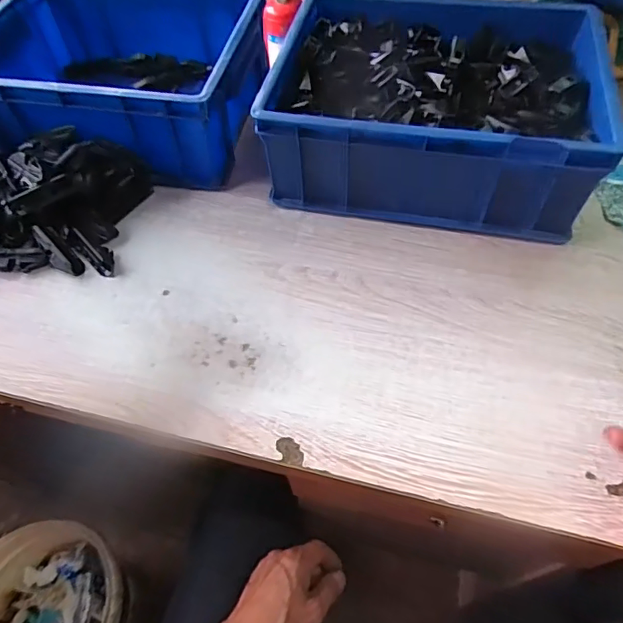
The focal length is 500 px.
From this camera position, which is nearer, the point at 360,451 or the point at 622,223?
the point at 360,451

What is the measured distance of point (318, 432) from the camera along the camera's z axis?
0.434 m

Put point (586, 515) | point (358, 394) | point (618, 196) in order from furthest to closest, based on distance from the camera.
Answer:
point (618, 196)
point (358, 394)
point (586, 515)

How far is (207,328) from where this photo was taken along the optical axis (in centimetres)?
49.8

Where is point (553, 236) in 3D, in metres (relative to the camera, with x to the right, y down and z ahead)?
(0.249, -0.078, 0.526)

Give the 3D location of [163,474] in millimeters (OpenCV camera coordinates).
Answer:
(-343, 375, 1182)

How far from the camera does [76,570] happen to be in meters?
0.990

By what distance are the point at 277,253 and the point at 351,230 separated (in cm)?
8.7

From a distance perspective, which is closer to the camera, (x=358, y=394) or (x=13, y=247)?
(x=358, y=394)

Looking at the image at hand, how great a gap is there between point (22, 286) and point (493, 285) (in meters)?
0.497

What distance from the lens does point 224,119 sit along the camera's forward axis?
571mm

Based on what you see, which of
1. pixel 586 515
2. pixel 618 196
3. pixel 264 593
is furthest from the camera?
pixel 618 196

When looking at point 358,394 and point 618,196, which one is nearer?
point 358,394

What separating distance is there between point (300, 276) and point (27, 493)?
3.614 feet

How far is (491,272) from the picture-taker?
524 millimetres

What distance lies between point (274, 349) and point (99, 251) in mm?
227

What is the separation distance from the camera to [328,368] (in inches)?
18.33

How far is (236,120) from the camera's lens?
614 mm

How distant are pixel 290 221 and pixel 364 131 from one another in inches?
5.47

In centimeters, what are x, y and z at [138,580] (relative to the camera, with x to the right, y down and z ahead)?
(-37.8, 58.5, 112.6)

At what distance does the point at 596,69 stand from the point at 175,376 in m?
0.516

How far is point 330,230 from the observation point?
1.819 feet

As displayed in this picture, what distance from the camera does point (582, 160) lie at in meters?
0.445
